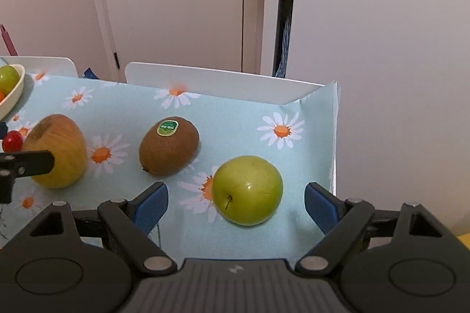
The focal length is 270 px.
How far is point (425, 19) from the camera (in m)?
0.258
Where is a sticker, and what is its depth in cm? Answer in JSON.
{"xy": [166, 128], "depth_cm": 23.8}
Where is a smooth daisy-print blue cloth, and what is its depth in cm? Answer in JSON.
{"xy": [295, 135], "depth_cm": 27.8}
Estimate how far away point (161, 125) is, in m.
0.243
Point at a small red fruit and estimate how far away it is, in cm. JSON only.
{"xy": [12, 143], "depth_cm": 24.1}
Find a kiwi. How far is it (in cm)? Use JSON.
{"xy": [169, 146], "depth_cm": 22.9}
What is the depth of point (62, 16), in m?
1.013
